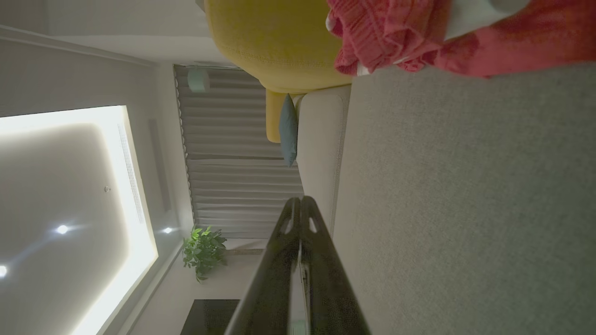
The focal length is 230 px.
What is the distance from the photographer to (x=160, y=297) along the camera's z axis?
3.08 metres

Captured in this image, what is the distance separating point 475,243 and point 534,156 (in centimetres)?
6.0

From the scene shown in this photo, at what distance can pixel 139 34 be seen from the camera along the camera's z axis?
1.54 m

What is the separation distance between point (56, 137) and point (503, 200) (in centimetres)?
282.7

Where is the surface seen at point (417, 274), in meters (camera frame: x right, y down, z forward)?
(0.100, 0.074, 0.190)

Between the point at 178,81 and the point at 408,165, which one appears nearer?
the point at 408,165

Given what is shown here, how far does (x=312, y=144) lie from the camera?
0.92 m

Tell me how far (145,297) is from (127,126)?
220.5 cm

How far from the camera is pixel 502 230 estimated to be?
0.12 metres

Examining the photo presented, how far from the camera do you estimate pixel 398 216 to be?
21.7 centimetres

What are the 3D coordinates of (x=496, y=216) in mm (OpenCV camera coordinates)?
(112, 17, 126)

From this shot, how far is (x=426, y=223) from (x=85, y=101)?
3.11 metres

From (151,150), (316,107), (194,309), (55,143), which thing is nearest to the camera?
(316,107)

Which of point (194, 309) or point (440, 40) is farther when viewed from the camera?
point (194, 309)

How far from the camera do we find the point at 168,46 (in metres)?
1.97

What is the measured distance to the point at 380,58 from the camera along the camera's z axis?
0.13 metres

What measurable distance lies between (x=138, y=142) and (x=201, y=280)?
2163 millimetres

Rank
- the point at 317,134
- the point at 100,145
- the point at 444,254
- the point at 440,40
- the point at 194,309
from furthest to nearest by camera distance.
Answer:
the point at 194,309 > the point at 100,145 > the point at 317,134 > the point at 444,254 > the point at 440,40

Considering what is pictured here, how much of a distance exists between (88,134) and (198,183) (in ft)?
6.37

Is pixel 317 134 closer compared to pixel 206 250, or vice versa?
pixel 317 134

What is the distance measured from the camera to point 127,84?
2776mm

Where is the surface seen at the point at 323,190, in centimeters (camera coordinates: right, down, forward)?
(8.2, 1.5, 74.3)

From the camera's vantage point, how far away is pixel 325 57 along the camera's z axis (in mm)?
505
